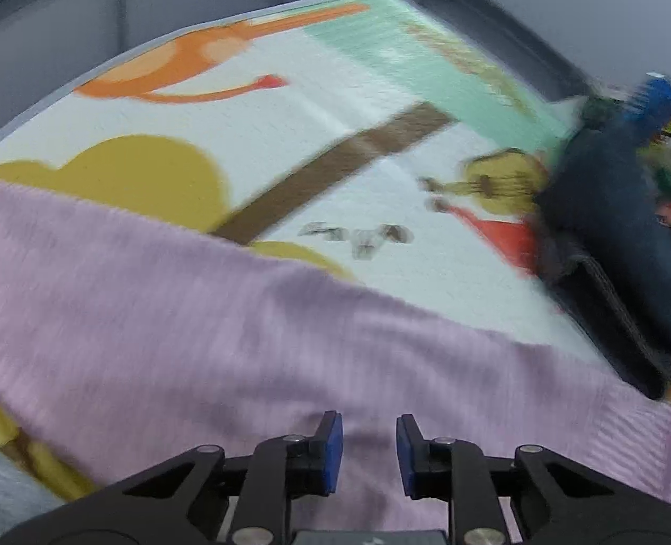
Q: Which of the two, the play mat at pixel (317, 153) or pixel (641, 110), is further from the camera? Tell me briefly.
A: pixel (641, 110)
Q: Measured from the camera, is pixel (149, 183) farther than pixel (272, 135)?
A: no
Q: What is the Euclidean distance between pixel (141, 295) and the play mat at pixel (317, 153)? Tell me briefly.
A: Around 0.147 m.
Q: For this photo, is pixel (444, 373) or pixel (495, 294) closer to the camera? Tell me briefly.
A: Looks like pixel (444, 373).
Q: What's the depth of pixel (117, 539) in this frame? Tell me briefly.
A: 0.050 m.
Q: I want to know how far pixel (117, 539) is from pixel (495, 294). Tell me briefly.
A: They're about 0.247 m apart.
